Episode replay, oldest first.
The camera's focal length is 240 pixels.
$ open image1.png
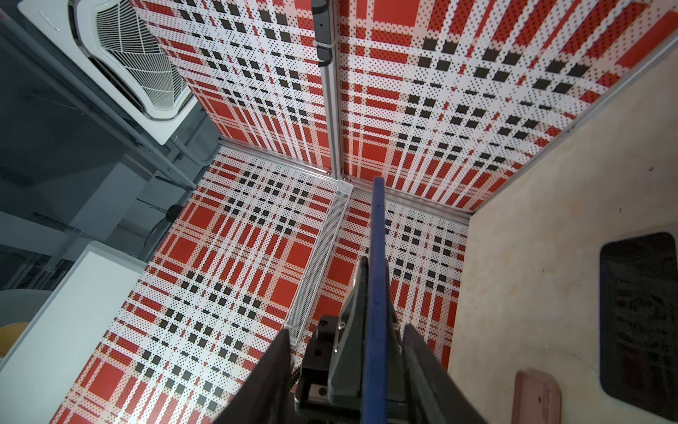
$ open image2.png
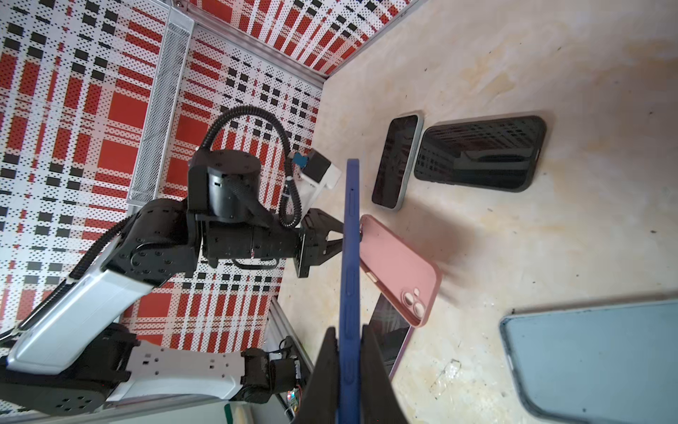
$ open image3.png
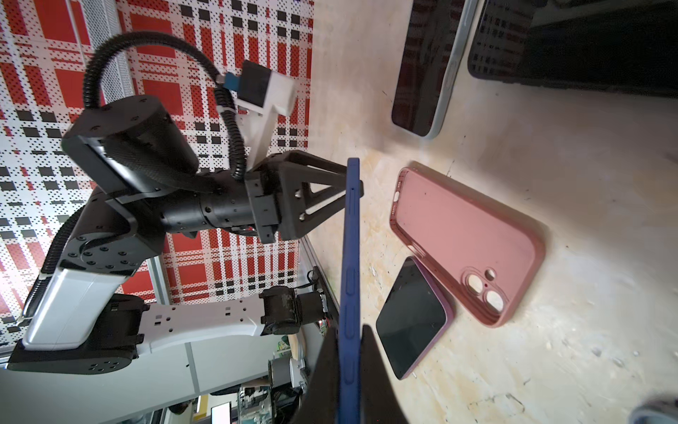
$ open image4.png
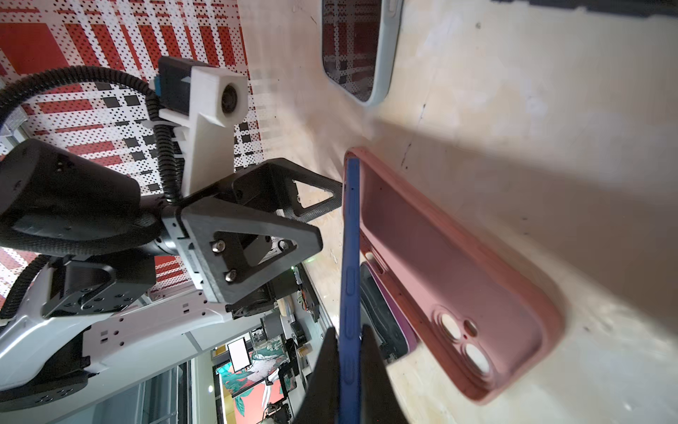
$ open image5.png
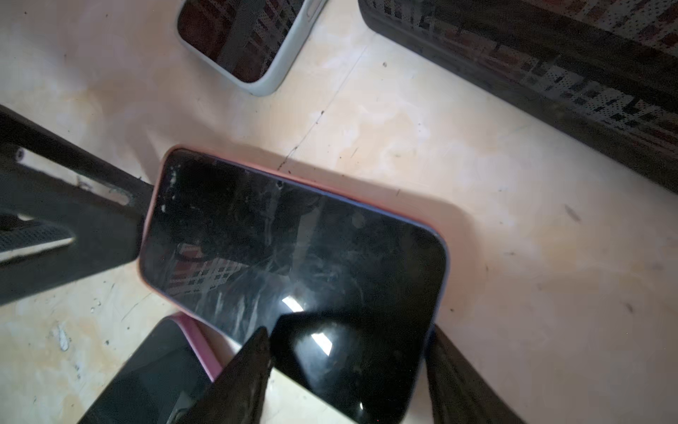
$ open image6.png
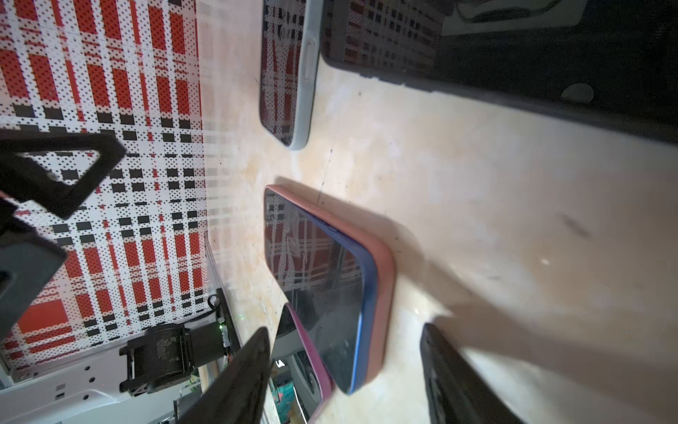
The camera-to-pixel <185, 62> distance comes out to 20.4 inches.
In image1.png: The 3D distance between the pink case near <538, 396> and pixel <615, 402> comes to 3.9 inches.
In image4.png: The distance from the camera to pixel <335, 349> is 3.1 inches.
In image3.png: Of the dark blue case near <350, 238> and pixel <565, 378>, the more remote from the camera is pixel <565, 378>.
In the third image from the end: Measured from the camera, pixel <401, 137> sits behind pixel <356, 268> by 1.4 inches.
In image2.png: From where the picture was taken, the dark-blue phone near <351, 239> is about 4.3 inches away.
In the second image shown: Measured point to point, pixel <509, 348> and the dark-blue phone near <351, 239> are 8.7 inches apart.
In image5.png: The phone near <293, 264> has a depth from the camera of 3.8 inches.
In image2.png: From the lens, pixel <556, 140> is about 8.8 inches away.
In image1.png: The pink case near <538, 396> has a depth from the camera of 12.2 inches.
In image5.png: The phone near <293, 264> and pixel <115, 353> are 5.4 inches apart.
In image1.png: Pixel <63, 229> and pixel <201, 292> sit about 78.6 inches from each other.
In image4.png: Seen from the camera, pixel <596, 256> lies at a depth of 2.8 inches.
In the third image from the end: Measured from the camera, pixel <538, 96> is 2.9 inches away.
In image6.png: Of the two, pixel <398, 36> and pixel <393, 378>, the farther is pixel <393, 378>.
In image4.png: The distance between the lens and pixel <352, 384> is 2.8 inches.
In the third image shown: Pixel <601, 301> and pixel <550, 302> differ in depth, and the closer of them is pixel <601, 301>.
